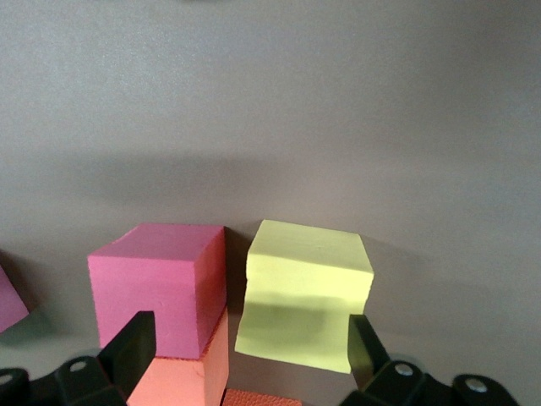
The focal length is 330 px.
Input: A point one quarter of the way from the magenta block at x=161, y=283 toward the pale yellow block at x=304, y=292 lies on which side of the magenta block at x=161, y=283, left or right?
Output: Right
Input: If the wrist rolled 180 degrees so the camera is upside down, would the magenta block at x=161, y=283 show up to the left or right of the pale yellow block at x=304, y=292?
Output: Right
